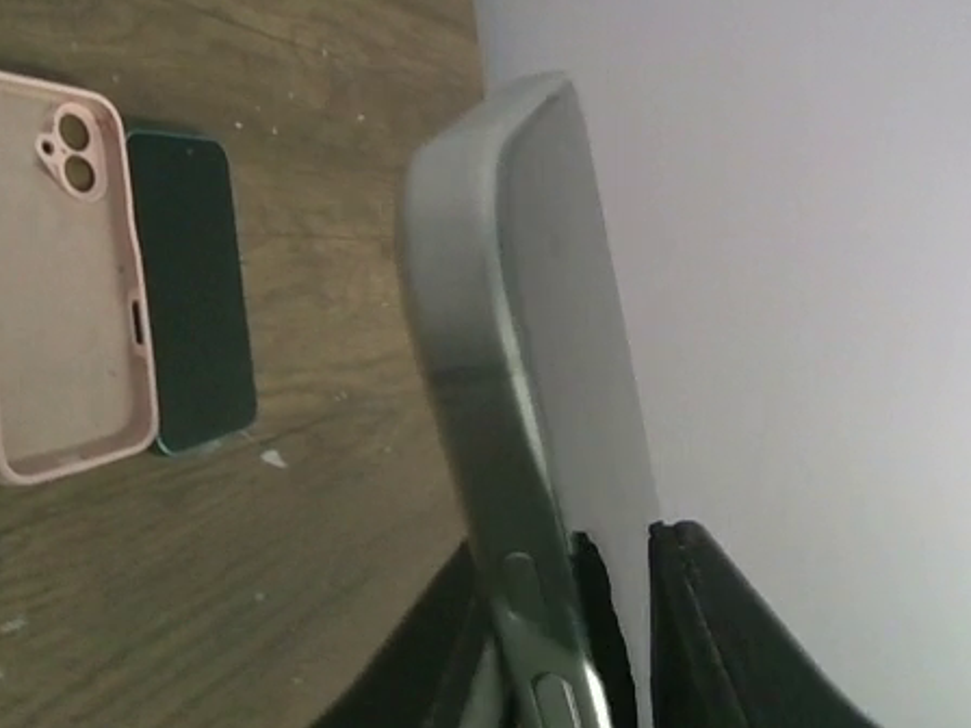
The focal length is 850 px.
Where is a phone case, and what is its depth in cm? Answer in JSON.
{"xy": [35, 148], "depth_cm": 33.0}
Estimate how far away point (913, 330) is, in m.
0.821
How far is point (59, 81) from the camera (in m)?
0.350
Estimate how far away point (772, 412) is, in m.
0.855
